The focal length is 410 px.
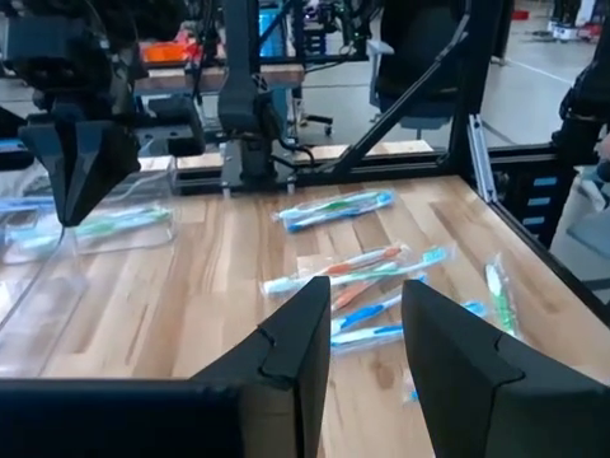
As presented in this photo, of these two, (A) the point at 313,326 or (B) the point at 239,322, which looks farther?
(B) the point at 239,322

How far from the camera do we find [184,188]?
28.12 inches

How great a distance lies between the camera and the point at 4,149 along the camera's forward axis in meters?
0.343

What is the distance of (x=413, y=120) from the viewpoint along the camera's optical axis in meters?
2.422

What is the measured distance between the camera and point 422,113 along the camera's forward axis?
92.52 inches

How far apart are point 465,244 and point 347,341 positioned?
24.7cm

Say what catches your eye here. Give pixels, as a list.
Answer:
- clear bin [48, 223]

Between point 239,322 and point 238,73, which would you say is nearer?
point 239,322

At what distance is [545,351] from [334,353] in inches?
8.25

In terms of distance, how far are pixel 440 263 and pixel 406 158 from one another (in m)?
0.311

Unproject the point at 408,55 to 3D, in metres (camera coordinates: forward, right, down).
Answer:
(2.371, 0.607, -1.014)

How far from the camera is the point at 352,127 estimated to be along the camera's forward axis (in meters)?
3.377

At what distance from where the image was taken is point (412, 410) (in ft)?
1.144

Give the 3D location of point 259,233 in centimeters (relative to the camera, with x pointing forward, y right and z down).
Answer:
(60.3, -6.5, 0.7)

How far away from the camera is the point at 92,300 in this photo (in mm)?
492

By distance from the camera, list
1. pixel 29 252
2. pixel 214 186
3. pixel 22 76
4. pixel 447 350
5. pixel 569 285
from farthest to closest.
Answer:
1. pixel 214 186
2. pixel 29 252
3. pixel 569 285
4. pixel 22 76
5. pixel 447 350

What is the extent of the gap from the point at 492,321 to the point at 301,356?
1.384 feet

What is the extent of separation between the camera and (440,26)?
7.582ft
